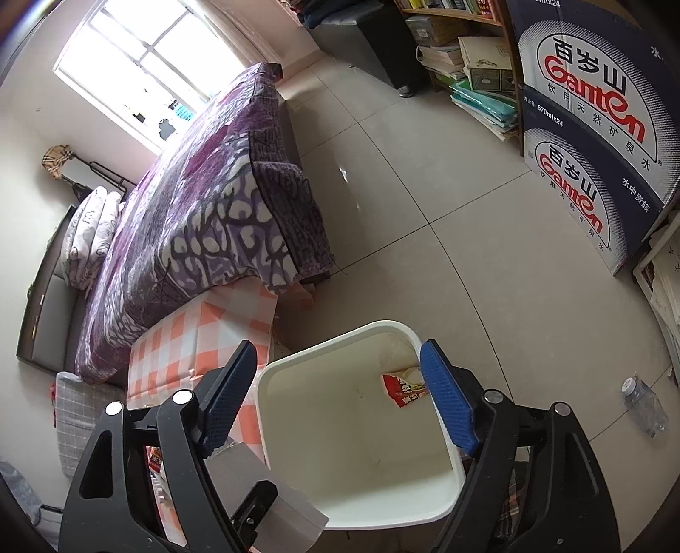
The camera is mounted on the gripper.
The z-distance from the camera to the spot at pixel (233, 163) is 43.2 centimeters.
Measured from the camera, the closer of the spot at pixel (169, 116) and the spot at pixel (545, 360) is the spot at pixel (545, 360).
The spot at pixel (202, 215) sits 41.8 centimeters from the camera.
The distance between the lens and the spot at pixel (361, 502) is 26.0 centimeters.
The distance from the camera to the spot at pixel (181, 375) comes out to 39.6 centimeters.
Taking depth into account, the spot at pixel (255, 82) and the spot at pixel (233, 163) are 65.4 centimeters apart.
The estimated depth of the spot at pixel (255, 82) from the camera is 77.3 centimeters.
